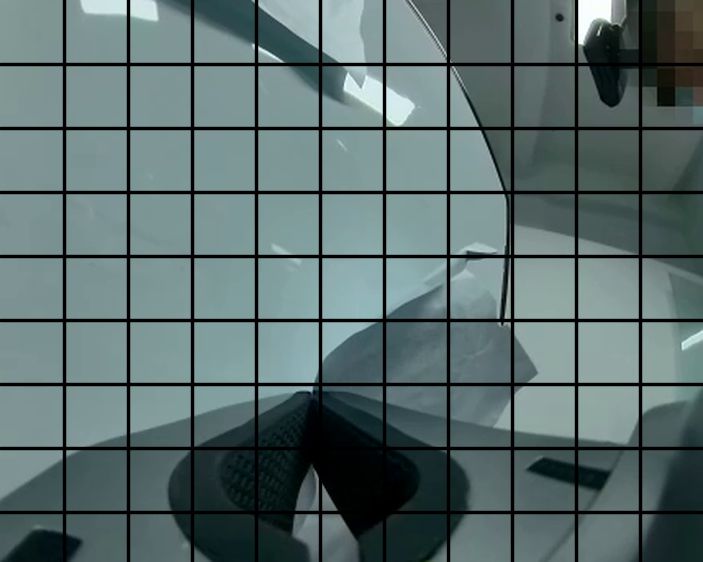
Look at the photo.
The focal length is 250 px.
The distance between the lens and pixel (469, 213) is 309 millimeters.
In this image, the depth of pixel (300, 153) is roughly 115 millimeters.
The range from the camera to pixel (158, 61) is 60 millimeters.
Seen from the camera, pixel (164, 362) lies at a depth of 69 millimeters.
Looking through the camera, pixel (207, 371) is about 80 millimeters away.
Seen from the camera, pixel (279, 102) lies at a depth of 105 millimeters.
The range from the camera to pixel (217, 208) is 84 millimeters.
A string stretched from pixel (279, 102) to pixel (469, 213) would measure 278 millimeters.
